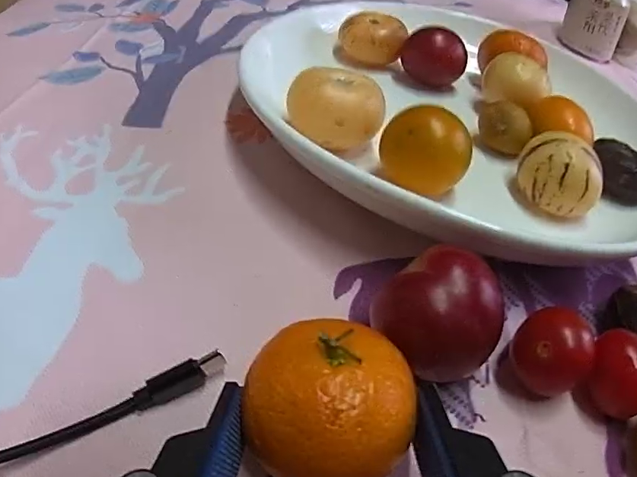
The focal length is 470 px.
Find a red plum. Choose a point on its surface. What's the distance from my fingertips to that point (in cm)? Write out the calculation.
Where the fingertips would meet: pixel (326, 403), depth ≈ 13.1 cm
Red plum: pixel (441, 313), depth ≈ 12.3 cm
Ahead = object depth − fingertip depth = 12.3 − 13.1 = -0.8 cm
Right of the fingertips ≈ 3.1 cm
Down from the fingertips ≈ -2.6 cm
Total distance = √(ahead² + right² + down²) = √((-0.8)² + 3.1² + (-2.6)²) = 4.1 cm
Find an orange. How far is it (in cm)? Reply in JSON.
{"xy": [331, 408], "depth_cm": 9.9}
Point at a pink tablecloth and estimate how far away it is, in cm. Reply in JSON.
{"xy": [46, 160], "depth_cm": 19.4}
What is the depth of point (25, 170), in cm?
18.6
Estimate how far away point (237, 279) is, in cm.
16.6
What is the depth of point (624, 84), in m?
0.37
